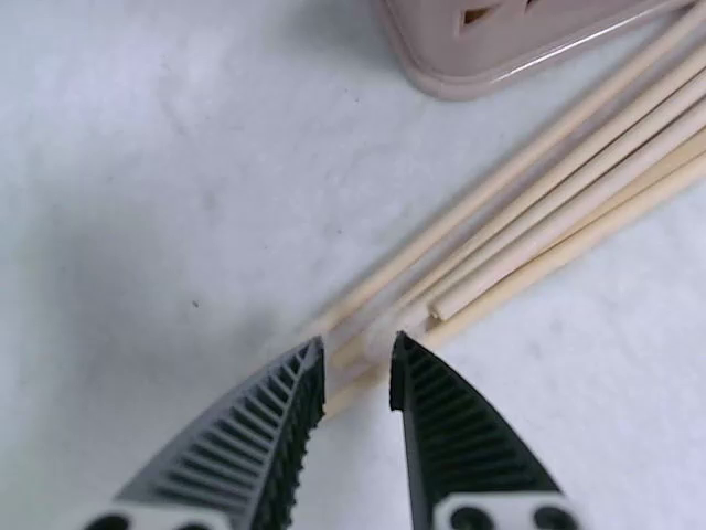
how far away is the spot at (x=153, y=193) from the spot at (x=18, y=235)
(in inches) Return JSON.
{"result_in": 2.0}
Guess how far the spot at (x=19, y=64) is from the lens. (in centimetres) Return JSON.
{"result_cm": 18.6}
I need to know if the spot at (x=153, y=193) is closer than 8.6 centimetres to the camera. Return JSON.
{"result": false}
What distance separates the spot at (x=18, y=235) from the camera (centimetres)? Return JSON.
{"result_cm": 17.3}
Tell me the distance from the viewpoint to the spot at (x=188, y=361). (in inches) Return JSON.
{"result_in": 6.2}
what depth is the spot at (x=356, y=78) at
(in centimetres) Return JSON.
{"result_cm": 16.6}
